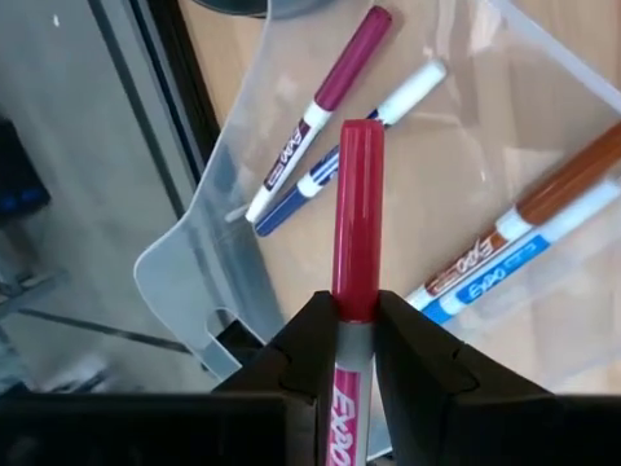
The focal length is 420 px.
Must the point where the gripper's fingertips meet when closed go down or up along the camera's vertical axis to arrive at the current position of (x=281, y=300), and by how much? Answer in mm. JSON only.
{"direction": "down", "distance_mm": 26}

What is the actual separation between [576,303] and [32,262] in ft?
10.521

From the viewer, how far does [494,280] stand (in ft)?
0.600

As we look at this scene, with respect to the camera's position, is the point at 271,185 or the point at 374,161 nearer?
the point at 374,161

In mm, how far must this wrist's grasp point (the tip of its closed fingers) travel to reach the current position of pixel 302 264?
152

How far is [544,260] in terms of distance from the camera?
18.3 cm

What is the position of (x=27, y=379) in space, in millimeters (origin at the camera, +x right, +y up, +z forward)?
(-2706, -1407, 4006)

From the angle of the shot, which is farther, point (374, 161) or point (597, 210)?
point (597, 210)

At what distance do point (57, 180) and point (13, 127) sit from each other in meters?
0.372

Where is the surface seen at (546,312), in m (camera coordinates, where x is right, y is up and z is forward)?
(0.110, -0.037, 0.192)

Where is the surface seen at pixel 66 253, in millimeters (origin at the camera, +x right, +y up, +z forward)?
(-1395, -115, 2407)

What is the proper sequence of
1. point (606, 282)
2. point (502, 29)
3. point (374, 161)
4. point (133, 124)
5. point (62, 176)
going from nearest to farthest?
point (374, 161)
point (502, 29)
point (606, 282)
point (133, 124)
point (62, 176)

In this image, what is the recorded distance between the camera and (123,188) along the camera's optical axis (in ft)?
5.971

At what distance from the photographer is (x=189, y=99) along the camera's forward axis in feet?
0.776

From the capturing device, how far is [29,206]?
2198mm

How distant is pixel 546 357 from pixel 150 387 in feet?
8.989

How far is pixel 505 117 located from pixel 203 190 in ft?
0.479

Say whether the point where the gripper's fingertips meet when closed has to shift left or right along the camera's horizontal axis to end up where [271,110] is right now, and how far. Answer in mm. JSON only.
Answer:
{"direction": "left", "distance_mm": 33}

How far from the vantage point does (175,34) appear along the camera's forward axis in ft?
0.744

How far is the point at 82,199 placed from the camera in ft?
6.763

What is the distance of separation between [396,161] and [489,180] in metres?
0.042

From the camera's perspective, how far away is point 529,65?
0.503 ft

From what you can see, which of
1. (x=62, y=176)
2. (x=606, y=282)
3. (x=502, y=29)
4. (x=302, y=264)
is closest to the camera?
(x=502, y=29)

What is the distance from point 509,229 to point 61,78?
6.657 feet

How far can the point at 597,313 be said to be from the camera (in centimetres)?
18.3

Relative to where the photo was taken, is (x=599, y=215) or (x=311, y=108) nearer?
(x=599, y=215)

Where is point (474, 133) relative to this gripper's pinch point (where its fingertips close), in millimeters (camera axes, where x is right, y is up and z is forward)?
(56, 61, 63)
